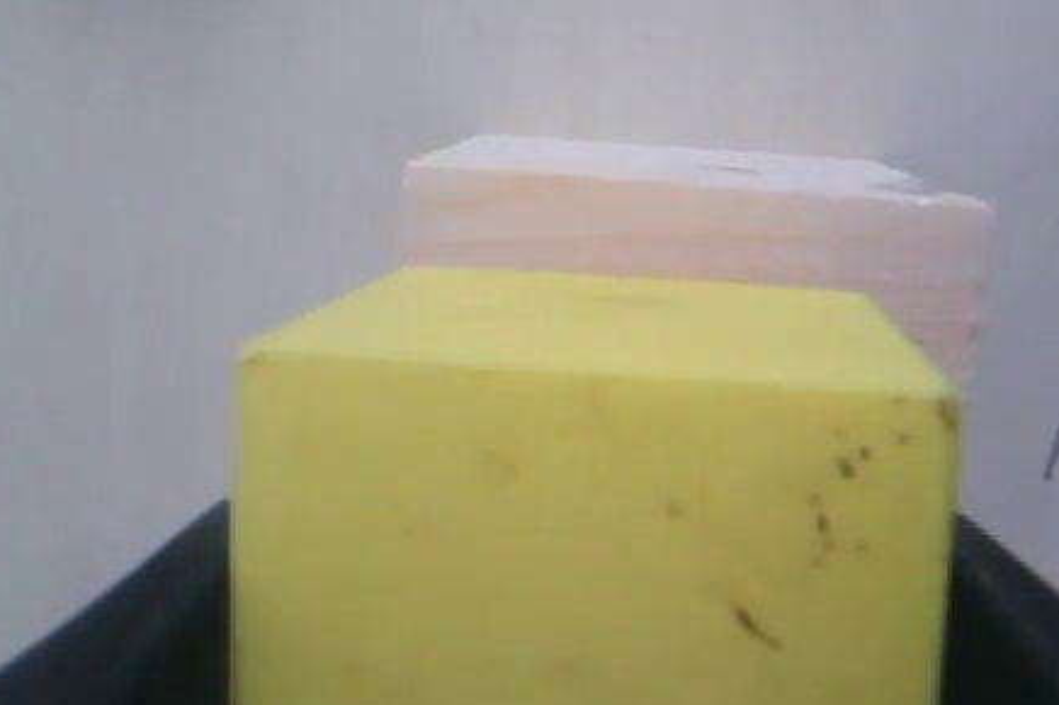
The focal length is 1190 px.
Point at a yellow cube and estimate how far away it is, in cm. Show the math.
Position in the image: (589, 545)
Edge pixels: (233, 588), (943, 593)
Span in pixels = sqrt((943 - 233)^2 + (593 - 588)^2) = 710 px
True span ≈ 5.7 cm
Distance from the camera = focal length * true span / span in pixels = 1190 * 5.7 / 710 = 9.6 cm
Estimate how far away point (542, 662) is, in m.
0.10
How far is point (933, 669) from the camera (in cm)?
9.5
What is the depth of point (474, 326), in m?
0.11
